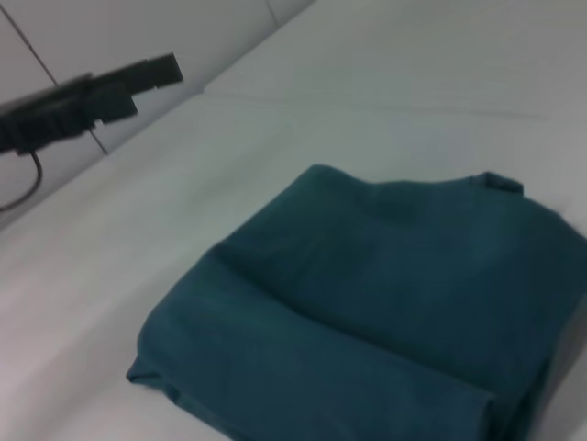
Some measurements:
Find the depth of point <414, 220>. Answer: about 42.4cm
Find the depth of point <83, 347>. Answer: about 48.7cm
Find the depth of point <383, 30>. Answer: about 78.1cm
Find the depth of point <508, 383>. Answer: about 29.0cm
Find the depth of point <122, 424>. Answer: about 39.2cm
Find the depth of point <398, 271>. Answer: about 38.7cm
